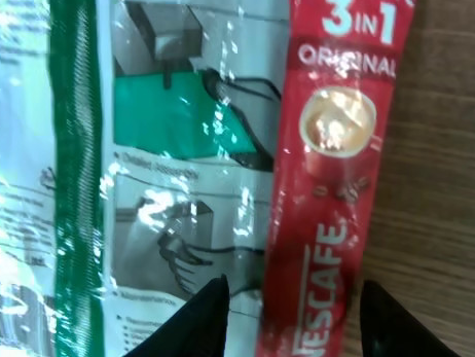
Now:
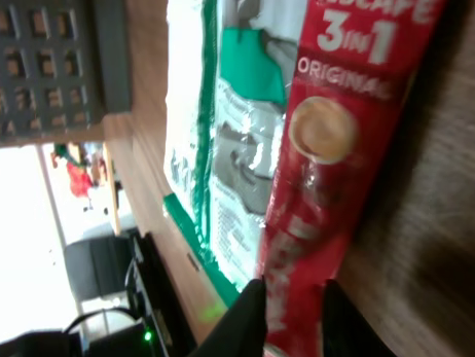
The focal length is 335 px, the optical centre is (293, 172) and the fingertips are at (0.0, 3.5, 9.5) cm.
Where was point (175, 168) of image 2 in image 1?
out of view
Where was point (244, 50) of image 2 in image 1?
[175, 99]
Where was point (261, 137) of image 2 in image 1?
[220, 199]
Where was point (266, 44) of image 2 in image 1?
[218, 86]
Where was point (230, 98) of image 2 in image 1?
[152, 164]
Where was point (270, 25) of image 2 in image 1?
[221, 62]
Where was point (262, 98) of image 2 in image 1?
[214, 152]
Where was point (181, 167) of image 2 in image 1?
[10, 303]
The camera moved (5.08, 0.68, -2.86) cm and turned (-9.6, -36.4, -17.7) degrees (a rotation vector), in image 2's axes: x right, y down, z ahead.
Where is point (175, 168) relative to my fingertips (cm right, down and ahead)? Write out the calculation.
Match in image 1: out of view, so can't triangulate
Depth ≈ 20.9 cm
Right of the camera = (x - centre x) · depth / focal length = (175 - 293) · 20.9 / 335 = -7.4 cm
Down from the camera = (y - centre y) · depth / focal length = (168 - 172) · 20.9 / 335 = -0.2 cm
From the fingertips = (right, down, depth) - fingertips = (-7.4, -0.2, 20.9) - (0.0, 3.5, 9.5) = (-7.4, -3.7, 11.4) cm
Between the fingers? no
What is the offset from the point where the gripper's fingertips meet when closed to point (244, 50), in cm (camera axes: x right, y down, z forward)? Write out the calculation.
Match in image 1: (175, 99)
Lens distortion: small
Corrected for the turn = (175, 99) rotated by (9.6, 36.4, 17.7) degrees = (432, 35)
Shift in x = 432 - 244 = 188 px
Pixels from centre = 432 - 293 = 139 px
Depth = (focal length · move right - pixels from centre · move ahead) / shift = (335 · 5.08 - 139 · (-2.86)) / 188 = (1701.8 - (-397.54)) / 188 = 2099.34 / 188 = 11.2 cm
Right of the camera = (x - centre x) · depth / focal length = (244 - 293) · 11.2 / 335 = -1.6 cm
Down from the camera = (y - centre y) · depth / focal length = (50 - 172) · 11.2 / 335 = -4.1 cm
From the fingertips = (right, down, depth) - fingertips = (-1.6, -4.1, 11.2) - (0.0, 3.5, 9.5) = (-1.6, -7.6, 1.7) cm
Between the fingers? no
